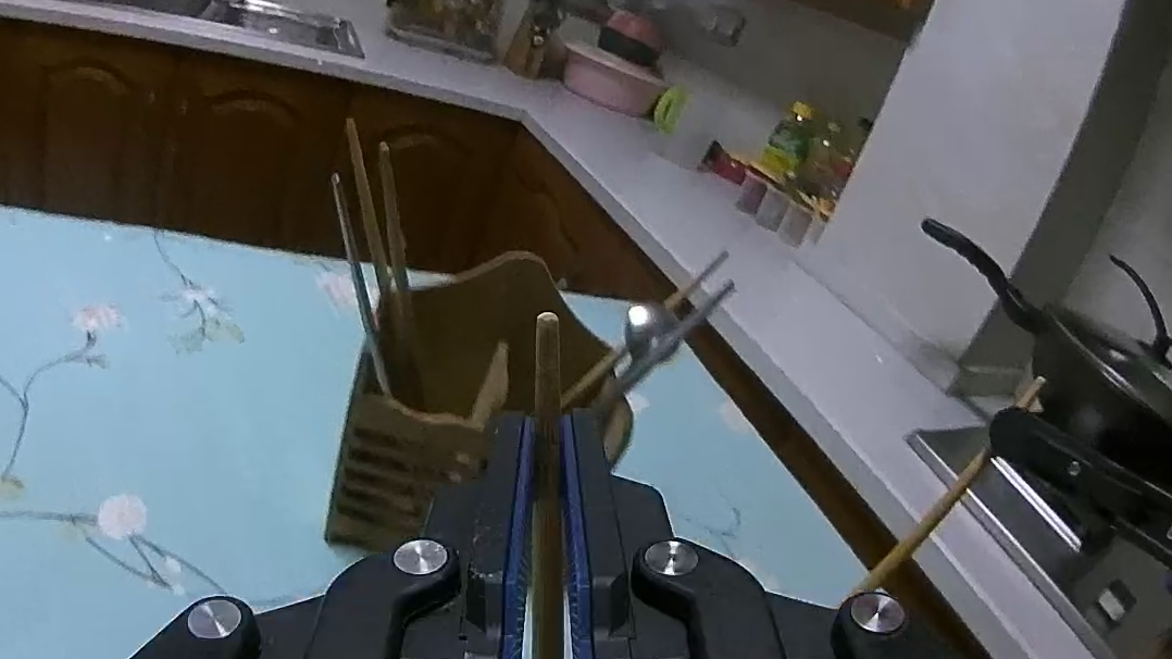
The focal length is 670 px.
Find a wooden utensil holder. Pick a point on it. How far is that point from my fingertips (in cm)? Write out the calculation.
Where the fingertips would meet: pixel (538, 434), depth ≈ 13.1 cm
Wooden utensil holder: pixel (399, 455), depth ≈ 33.6 cm
Ahead = object depth - fingertip depth = 33.6 - 13.1 = 20.5 cm
Right of the fingertips ≈ -7.3 cm
Down from the fingertips ≈ 6.8 cm
Straight-line distance = sqrt(ahead^2 + right^2 + down^2) = sqrt(20.5^2 + (-7.3)^2 + 6.8^2) = 22.8 cm
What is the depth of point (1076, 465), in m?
0.170
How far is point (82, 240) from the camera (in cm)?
50.3
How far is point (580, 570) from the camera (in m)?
0.074
